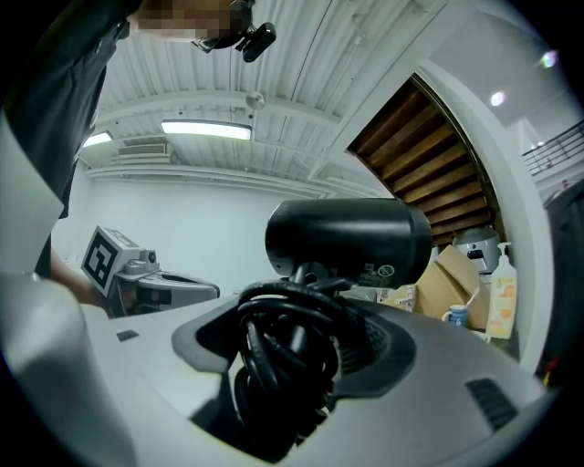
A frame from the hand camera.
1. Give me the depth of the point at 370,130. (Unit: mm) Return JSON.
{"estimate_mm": 1418}
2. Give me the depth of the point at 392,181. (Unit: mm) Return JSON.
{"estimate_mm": 1813}
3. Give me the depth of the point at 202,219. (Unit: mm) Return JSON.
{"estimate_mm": 2394}
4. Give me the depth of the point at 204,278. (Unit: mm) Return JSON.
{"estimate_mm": 2240}
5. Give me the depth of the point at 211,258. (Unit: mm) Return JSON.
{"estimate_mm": 2335}
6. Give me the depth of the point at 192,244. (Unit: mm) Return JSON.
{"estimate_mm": 2276}
